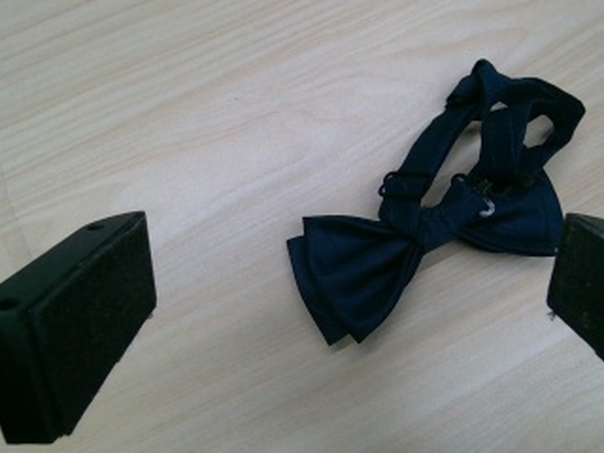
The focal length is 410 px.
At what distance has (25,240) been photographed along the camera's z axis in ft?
0.66

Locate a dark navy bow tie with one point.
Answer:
(433, 234)

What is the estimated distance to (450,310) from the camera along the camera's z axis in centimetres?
17.0

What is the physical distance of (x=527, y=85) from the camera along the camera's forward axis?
6.81 inches

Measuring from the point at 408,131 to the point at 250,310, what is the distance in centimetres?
11.1

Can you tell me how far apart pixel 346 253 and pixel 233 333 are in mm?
60

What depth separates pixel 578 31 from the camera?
0.642 feet

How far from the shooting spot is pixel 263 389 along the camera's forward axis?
17.1 centimetres

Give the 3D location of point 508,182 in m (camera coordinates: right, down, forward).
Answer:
(0.087, -0.019, 0.167)

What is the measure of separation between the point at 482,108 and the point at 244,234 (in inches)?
4.78

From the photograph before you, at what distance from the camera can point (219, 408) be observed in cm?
17.1

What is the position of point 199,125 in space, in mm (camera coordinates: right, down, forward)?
(-51, -50, 206)

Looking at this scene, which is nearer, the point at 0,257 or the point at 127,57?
the point at 0,257

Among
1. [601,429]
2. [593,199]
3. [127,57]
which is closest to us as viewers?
[601,429]

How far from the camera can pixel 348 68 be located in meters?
0.20

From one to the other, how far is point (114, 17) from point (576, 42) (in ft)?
0.79

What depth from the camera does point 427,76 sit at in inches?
7.84

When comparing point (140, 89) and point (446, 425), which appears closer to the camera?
point (446, 425)
